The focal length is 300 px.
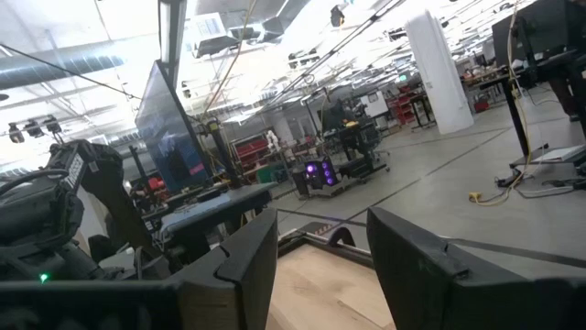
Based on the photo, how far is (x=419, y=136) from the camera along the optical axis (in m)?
6.13

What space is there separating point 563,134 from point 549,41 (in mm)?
1396

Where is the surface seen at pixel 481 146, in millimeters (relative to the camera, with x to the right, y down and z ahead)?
(2763, -297, 4348)

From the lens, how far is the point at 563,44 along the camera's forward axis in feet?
7.21

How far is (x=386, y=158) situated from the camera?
548.6 cm

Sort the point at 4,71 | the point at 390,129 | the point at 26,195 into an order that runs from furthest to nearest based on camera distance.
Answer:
the point at 390,129, the point at 4,71, the point at 26,195

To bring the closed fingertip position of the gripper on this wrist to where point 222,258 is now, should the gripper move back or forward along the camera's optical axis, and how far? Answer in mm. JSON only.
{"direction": "back", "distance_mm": 41}

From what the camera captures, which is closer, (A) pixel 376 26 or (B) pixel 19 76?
(B) pixel 19 76

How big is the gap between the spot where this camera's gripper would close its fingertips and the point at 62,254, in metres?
0.36

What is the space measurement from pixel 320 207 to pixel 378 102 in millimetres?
2587

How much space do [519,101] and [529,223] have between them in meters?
1.35

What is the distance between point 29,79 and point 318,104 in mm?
4052

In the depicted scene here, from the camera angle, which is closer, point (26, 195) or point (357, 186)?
point (26, 195)

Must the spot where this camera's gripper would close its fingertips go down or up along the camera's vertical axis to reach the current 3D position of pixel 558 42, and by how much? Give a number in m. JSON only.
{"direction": "up", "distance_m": 0.950}

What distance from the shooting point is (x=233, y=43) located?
4.01m

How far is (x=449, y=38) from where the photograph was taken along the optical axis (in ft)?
16.96

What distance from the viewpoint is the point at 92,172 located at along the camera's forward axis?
1.826 ft

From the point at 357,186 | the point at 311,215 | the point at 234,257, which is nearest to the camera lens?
the point at 234,257

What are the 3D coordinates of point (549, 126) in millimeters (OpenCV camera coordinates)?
(3087, -475, 3542)

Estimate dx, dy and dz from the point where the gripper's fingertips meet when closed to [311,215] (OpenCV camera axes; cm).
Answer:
(23.6, 66.2, 398.5)

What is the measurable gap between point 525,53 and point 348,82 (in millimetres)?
3473

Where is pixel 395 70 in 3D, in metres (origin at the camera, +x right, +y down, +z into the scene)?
(2.004, -1.903, 5.858)

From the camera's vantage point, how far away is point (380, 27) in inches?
218.55

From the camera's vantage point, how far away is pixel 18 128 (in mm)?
3856

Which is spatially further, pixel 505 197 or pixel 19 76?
pixel 19 76

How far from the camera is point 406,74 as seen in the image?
5.92 metres

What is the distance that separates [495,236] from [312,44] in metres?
4.50
